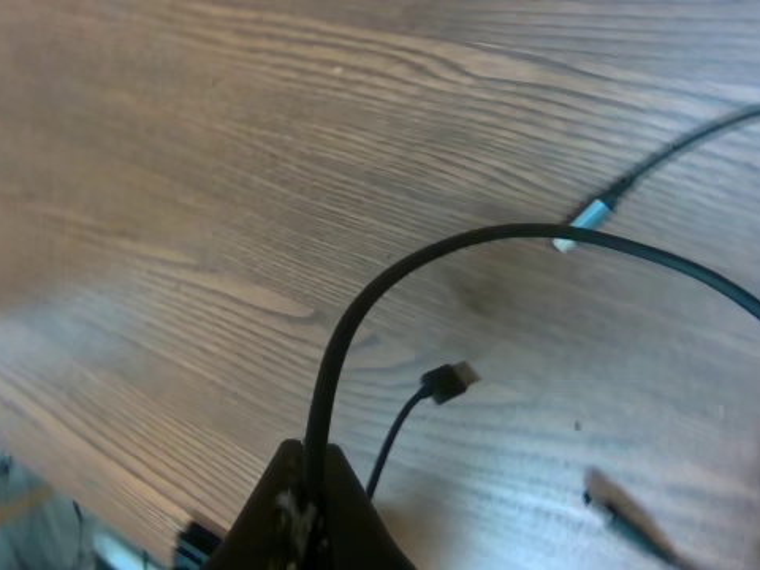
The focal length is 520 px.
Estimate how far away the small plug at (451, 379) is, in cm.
29.2
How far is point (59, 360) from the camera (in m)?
0.438
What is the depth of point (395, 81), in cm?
27.5
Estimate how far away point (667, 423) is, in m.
0.247
